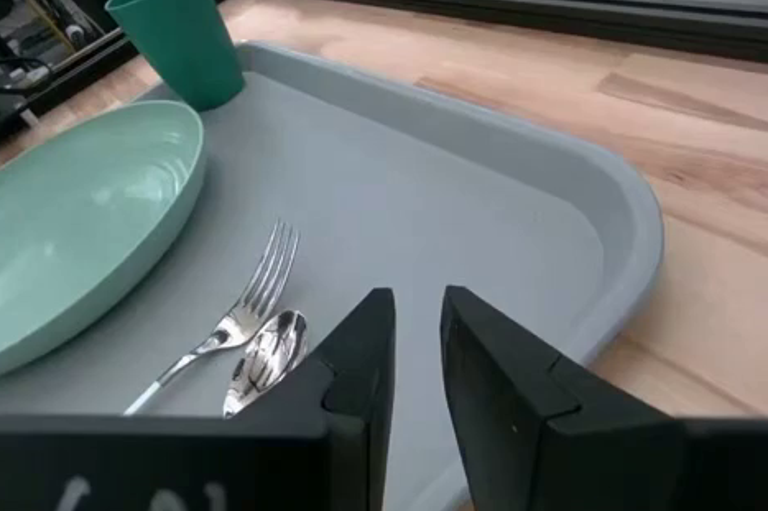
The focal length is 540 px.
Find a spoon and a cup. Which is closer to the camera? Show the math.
Spoon: at (278, 349), depth ≈ 24.0 cm
Cup: at (165, 10), depth ≈ 39.1 cm
Comparison: 24.0 < 39.1
Closer: spoon
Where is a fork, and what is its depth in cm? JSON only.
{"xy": [240, 322], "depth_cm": 26.4}
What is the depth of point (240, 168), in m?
0.373
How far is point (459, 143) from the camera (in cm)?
30.0
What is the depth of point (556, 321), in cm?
20.8
